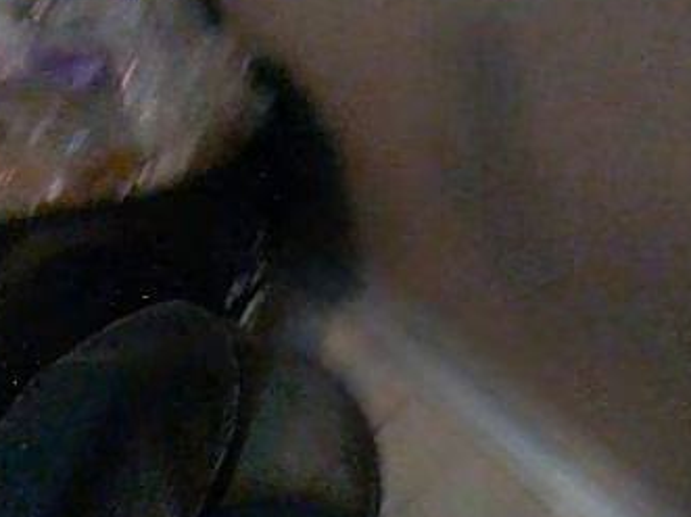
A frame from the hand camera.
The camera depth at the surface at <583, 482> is 76.2cm.
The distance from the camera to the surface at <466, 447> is 80.4cm.
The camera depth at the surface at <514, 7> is 50.9cm.
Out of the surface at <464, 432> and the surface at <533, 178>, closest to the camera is the surface at <533, 178>.
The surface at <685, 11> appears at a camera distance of 40.9cm.
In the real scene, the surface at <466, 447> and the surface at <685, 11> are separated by 50.2cm, point to point.
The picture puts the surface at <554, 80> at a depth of 51.8cm.
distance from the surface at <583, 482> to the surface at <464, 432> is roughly 12.1cm
